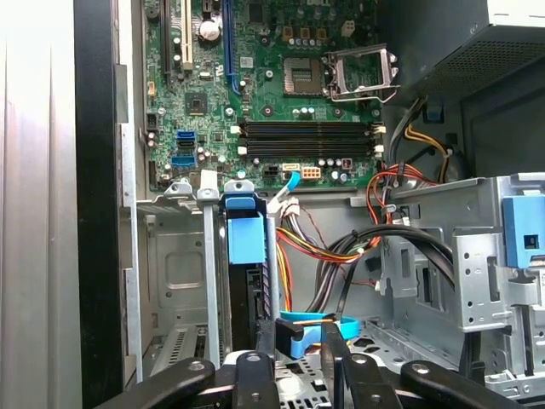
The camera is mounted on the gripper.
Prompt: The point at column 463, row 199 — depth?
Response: The point at column 463, row 199 sits about 25.3 cm away.

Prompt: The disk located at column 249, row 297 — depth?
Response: The disk located at column 249, row 297 sits about 19.9 cm away.

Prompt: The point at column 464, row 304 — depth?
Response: The point at column 464, row 304 sits about 21.1 cm away.

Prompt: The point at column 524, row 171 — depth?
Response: The point at column 524, row 171 sits about 32.2 cm away.

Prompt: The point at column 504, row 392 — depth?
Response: The point at column 504, row 392 sits about 20.6 cm away.

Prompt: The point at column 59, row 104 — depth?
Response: The point at column 59, row 104 sits about 33.4 cm away.

